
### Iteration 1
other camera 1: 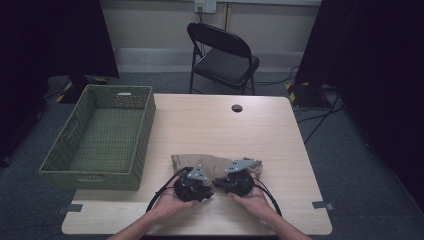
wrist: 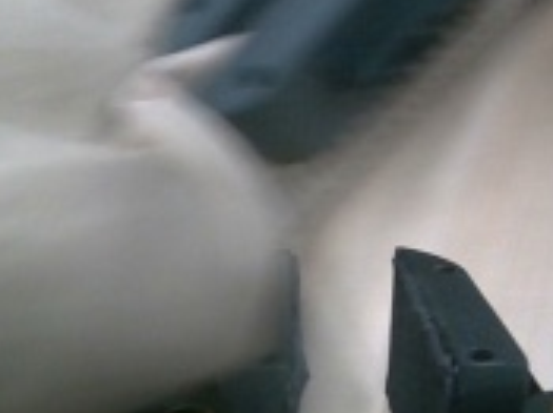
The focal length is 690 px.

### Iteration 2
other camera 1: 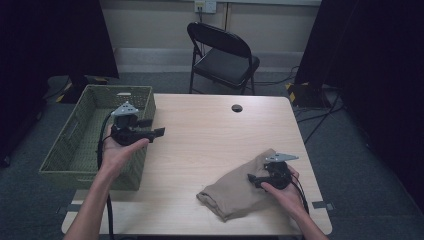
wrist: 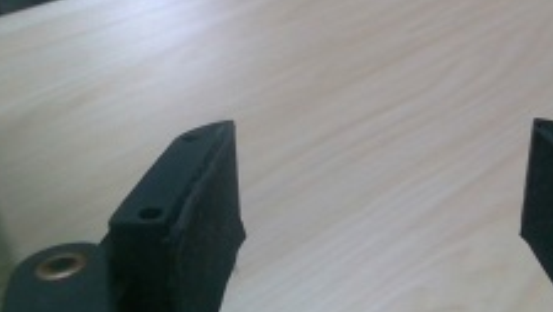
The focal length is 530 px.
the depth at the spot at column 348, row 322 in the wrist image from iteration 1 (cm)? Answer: ~10.2 centimetres
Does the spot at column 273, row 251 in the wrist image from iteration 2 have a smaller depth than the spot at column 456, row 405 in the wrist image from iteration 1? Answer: no
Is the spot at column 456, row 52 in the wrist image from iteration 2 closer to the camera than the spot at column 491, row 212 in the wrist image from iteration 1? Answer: no
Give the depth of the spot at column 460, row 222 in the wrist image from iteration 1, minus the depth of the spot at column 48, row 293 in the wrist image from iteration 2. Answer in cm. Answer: 6.1 centimetres
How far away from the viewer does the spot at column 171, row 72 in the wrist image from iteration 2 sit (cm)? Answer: ~38.2 centimetres
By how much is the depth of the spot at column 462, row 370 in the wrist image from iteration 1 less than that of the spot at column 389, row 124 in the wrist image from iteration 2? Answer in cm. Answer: 29.6 centimetres
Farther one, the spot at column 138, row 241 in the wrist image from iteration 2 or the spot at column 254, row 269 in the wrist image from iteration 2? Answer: the spot at column 254, row 269 in the wrist image from iteration 2
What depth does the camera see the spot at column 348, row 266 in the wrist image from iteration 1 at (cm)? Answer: ~11.2 centimetres
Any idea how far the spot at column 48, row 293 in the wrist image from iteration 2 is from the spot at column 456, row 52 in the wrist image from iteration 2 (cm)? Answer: ~40.4 centimetres
